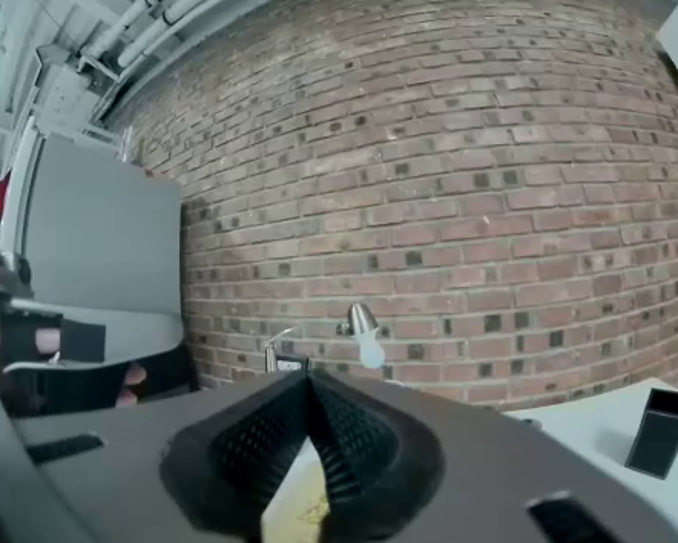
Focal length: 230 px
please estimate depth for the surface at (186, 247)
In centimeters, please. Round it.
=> 78 cm.
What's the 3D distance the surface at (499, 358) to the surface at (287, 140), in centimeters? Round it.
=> 85 cm.
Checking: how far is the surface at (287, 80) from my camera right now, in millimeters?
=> 664 mm.
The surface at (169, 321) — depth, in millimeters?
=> 611 mm.
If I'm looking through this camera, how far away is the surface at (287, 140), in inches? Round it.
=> 26 in.
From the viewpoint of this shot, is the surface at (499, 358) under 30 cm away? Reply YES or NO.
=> NO.
